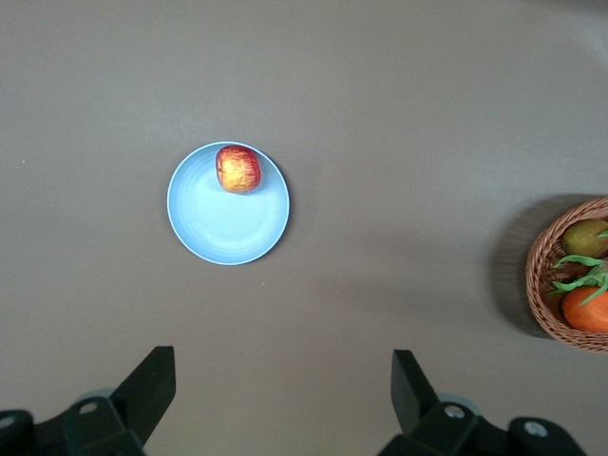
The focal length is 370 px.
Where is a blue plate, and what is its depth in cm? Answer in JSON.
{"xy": [229, 228], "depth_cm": 61.9}
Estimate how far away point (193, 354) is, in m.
0.660
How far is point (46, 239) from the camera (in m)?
0.639
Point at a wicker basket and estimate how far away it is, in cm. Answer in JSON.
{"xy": [545, 252], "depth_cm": 54.8}
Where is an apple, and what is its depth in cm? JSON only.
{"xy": [237, 165], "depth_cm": 54.3}
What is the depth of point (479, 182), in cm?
60.3
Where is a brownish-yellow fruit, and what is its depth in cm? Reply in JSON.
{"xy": [581, 241], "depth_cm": 55.3}
